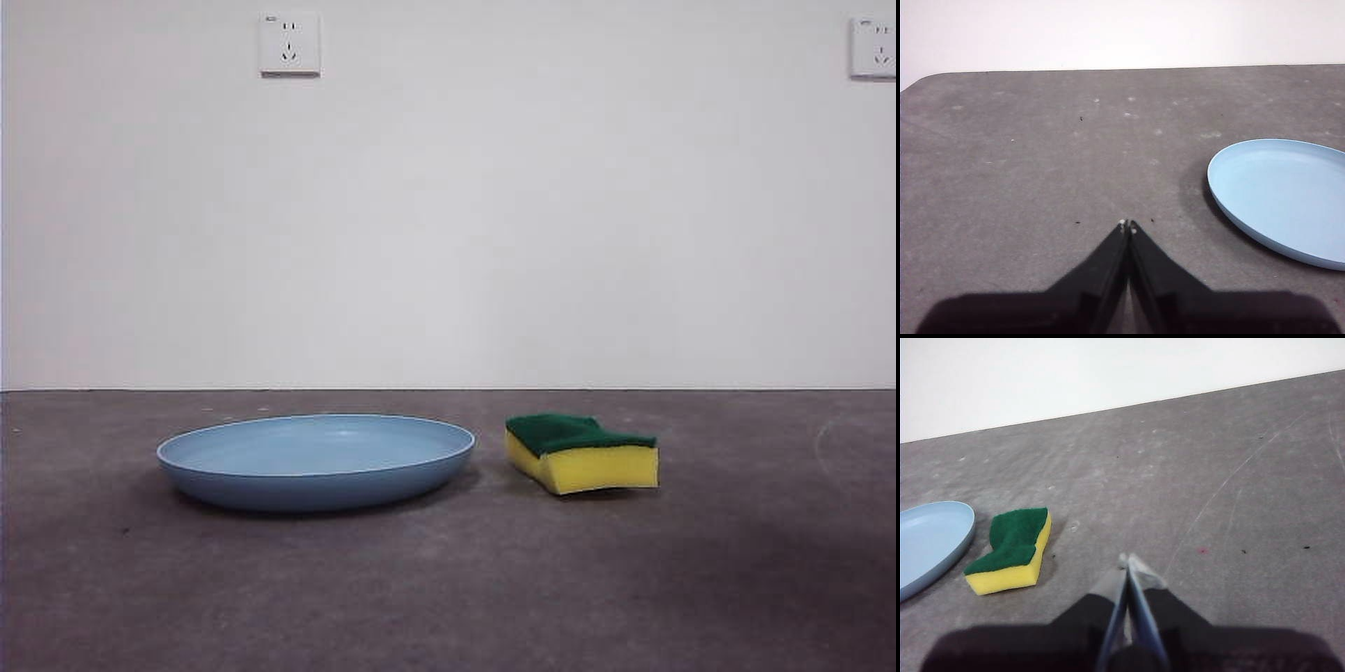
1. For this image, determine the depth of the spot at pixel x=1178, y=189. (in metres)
Approximately 0.353m.
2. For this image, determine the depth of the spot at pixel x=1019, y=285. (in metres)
Approximately 0.245m.
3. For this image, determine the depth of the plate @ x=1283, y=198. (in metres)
Approximately 0.336m.
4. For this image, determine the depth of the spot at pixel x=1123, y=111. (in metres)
Approximately 0.538m.
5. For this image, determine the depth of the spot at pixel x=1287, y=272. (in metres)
Approximately 0.259m.
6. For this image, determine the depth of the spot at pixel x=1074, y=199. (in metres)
Approximately 0.334m.
